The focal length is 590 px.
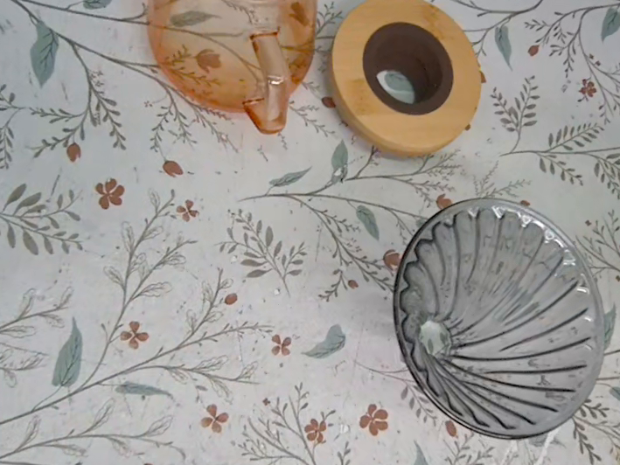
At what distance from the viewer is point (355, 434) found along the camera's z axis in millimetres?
334

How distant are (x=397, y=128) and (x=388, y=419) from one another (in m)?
0.17

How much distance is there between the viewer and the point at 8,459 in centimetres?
28.6

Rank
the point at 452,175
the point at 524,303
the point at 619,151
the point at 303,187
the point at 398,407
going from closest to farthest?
the point at 524,303
the point at 398,407
the point at 303,187
the point at 452,175
the point at 619,151

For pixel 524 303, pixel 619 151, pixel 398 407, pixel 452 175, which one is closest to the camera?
pixel 524 303

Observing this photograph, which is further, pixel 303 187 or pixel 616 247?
pixel 616 247

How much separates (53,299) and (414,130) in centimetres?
23.2

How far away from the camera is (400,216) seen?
0.39 metres

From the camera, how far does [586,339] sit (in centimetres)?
29.8

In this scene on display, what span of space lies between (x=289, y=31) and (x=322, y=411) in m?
0.20

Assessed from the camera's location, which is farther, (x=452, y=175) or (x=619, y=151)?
(x=619, y=151)

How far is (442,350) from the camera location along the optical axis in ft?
1.18

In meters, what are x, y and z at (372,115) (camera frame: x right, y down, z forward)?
(0.037, -0.064, 0.371)

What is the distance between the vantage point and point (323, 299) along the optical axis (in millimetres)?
354

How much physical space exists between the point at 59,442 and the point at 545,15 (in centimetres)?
42.8

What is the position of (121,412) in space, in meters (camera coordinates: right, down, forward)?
(-0.102, 0.092, 0.307)

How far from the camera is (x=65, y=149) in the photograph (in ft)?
1.13

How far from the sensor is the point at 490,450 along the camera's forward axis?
1.148 ft

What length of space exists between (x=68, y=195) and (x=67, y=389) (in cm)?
10.4

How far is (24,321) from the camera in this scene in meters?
0.31

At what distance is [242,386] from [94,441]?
3.32 inches

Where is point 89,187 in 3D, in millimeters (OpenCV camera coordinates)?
(-129, -23, 341)

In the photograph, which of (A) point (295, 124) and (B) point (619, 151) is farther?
(B) point (619, 151)
